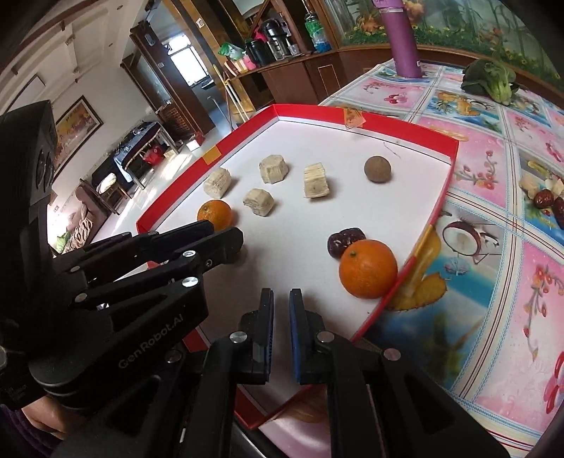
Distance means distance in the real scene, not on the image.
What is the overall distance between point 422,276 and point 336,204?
0.086 metres

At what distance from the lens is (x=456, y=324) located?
0.088m

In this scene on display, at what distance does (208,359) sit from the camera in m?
0.064

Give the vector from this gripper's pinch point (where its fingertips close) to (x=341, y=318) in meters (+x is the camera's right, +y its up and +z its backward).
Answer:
(0.035, -0.010, 0.012)

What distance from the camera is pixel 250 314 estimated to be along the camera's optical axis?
9.8 cm

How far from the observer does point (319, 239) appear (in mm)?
154

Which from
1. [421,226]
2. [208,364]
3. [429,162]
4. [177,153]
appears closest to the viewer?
[208,364]

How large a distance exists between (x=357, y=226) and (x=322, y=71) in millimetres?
1411

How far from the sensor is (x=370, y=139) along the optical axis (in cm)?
20.3

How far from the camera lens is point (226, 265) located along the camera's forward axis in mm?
170

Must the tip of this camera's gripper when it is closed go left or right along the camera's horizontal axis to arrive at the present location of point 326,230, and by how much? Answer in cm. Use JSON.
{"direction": "right", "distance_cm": 3.3}

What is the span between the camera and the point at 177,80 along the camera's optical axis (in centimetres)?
241.7

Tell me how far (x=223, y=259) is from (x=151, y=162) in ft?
13.434

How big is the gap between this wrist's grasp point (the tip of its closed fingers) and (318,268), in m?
0.032

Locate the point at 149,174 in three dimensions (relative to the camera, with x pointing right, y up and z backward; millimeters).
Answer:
(-2278, 1112, -3199)

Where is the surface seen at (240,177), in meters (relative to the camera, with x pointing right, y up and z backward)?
(-0.045, 0.069, -0.238)

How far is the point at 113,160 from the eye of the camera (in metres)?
2.727

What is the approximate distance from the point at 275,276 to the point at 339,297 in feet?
0.153

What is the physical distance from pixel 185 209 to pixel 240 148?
0.114 meters

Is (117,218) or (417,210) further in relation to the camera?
(117,218)

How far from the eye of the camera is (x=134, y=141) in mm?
2637

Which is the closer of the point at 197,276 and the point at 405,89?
the point at 197,276

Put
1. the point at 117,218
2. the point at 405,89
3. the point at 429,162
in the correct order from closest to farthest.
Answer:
the point at 429,162
the point at 405,89
the point at 117,218

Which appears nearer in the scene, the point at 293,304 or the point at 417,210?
the point at 293,304

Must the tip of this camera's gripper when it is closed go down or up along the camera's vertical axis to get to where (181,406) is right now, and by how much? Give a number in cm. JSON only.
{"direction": "down", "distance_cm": 1.8}

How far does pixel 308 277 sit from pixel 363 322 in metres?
0.046

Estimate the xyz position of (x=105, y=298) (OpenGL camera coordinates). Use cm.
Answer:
(-7.3, -2.5, -6.7)
